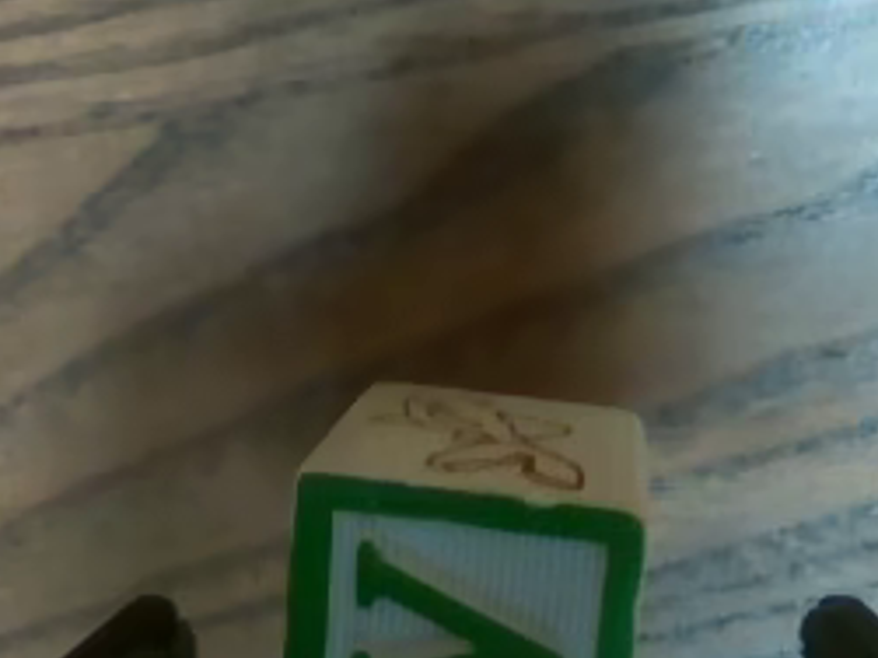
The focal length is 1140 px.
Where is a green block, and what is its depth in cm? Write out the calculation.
Location: (466, 505)
Endpoints: (291, 588), (635, 624)
Size in the image = sqrt((635 - 291)^2 + (624 - 588)^2) = 346 px
True size: about 2.9 cm
Depth = focal length * true size / size in the image = 1140 * 2.9 / 346 = 9.6 cm
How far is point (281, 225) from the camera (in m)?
0.12
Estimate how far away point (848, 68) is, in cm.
11.3
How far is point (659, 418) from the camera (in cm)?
12.0
